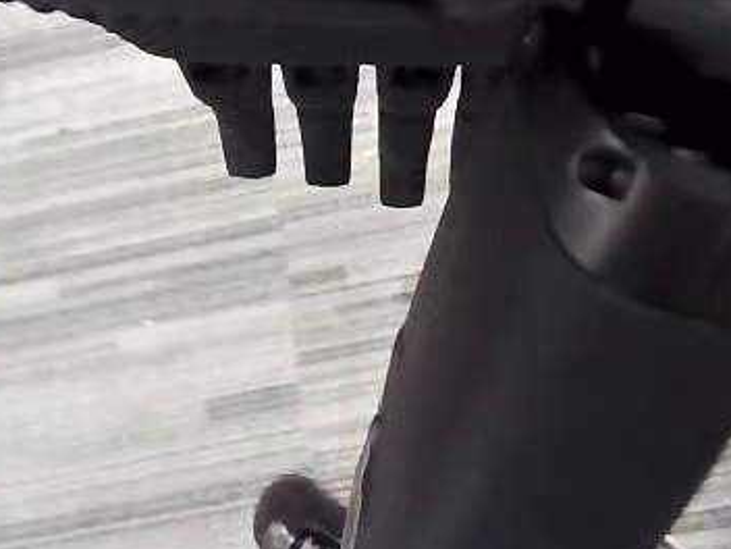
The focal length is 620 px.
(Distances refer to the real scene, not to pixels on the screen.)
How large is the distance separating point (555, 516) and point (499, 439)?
1.2 centimetres

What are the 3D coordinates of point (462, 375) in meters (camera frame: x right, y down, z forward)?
(0.011, 0.011, 0.071)

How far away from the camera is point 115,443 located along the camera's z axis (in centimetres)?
62.3

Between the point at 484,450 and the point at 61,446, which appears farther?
the point at 61,446

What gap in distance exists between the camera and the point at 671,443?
6.2 centimetres

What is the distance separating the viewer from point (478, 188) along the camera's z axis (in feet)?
0.208

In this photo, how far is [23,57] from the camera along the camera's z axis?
0.672 meters

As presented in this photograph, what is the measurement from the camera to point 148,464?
0.616 m

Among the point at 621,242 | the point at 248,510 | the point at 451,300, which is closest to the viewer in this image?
the point at 621,242

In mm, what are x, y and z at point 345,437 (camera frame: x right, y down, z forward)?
(-17, 149, 594)

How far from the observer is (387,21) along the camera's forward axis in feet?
0.182

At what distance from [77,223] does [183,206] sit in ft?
0.360

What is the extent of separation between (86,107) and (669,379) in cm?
70.3

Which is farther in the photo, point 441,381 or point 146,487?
point 146,487

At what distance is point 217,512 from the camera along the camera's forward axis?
604 millimetres

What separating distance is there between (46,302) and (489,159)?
66.9cm

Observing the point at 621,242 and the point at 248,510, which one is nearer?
the point at 621,242

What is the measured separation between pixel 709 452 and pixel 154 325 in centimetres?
61.2

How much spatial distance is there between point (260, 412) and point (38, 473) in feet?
0.717

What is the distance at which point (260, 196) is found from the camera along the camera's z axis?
623 mm

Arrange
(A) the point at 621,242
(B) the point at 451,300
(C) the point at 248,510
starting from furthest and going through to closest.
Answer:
1. (C) the point at 248,510
2. (B) the point at 451,300
3. (A) the point at 621,242

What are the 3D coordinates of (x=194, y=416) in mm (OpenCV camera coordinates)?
(-160, 132, 614)

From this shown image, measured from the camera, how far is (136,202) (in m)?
0.640
